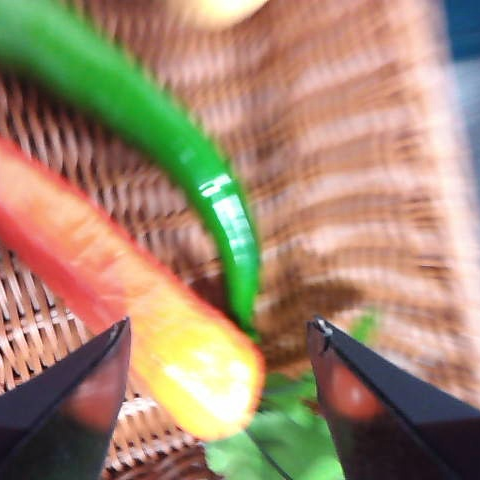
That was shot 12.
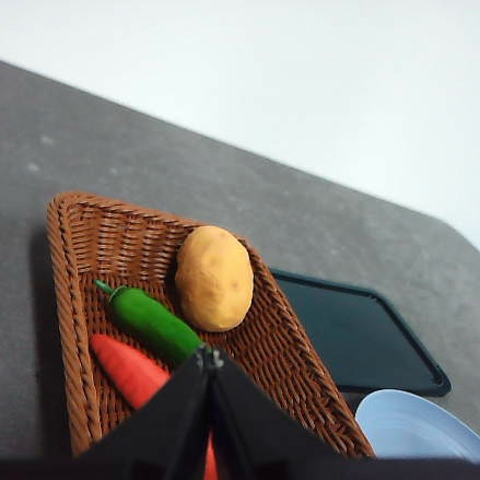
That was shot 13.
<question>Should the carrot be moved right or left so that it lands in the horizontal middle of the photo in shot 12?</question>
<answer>Right</answer>
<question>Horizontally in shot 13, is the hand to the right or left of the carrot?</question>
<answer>Right</answer>
